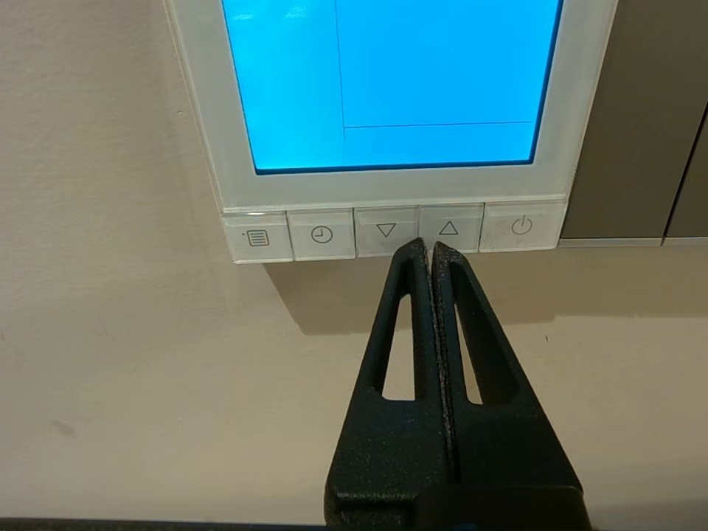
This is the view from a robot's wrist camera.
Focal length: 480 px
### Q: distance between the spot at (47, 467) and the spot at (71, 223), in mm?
133

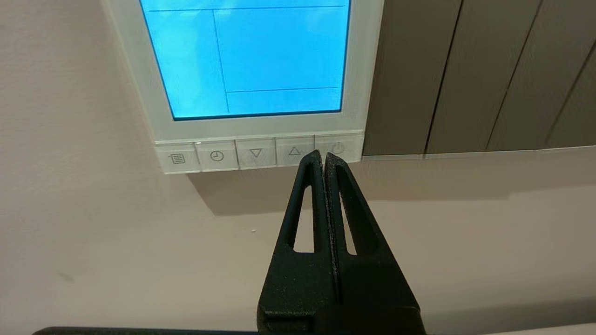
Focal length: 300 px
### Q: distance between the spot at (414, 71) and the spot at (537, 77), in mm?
52

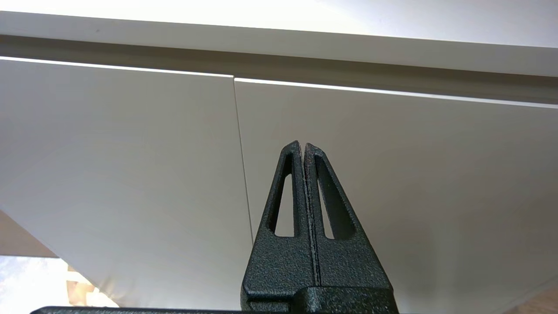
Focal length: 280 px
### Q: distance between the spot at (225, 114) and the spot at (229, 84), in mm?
31

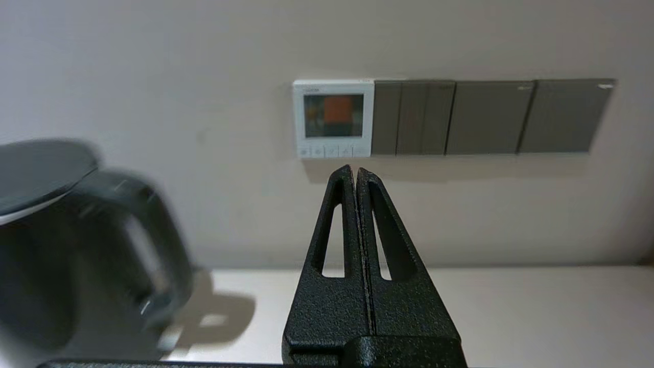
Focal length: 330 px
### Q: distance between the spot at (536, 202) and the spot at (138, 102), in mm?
523

